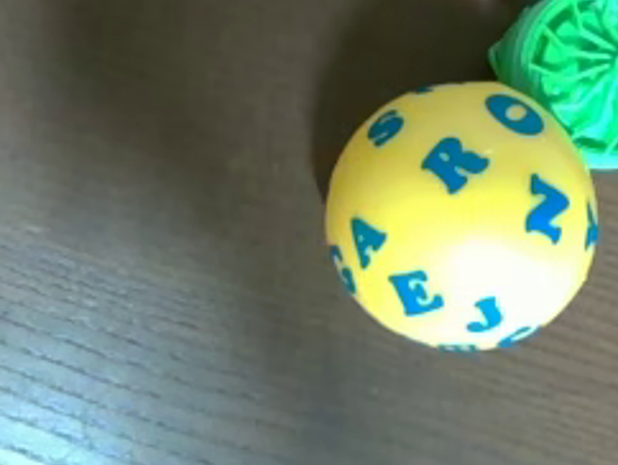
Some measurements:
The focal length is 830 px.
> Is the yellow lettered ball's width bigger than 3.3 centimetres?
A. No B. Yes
B
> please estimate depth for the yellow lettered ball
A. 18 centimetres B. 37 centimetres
A
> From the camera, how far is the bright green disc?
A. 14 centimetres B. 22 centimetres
B
